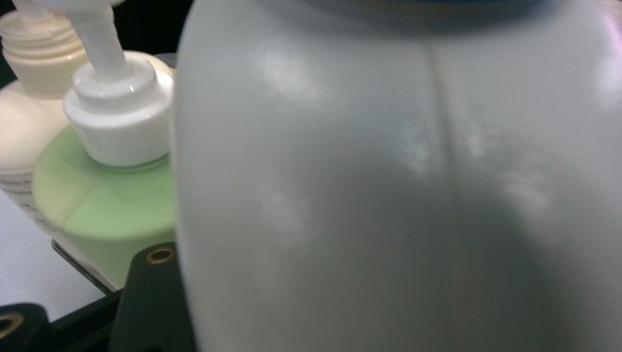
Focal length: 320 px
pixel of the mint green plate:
Mint green plate not visible.
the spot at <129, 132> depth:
10.6 cm.
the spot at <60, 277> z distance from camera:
27.2 cm.
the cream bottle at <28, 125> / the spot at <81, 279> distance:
18.8 cm.
